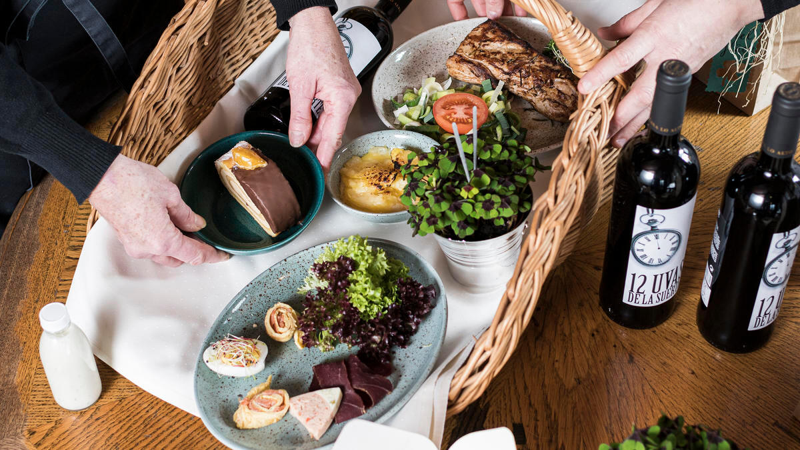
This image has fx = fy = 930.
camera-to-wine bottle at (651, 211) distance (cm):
87
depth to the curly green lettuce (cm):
97
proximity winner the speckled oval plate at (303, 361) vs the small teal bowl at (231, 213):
speckled oval plate
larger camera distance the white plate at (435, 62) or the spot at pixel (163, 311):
white plate at (435, 62)
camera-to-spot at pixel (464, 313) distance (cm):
101
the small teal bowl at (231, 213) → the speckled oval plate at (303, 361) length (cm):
25
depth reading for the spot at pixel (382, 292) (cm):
97
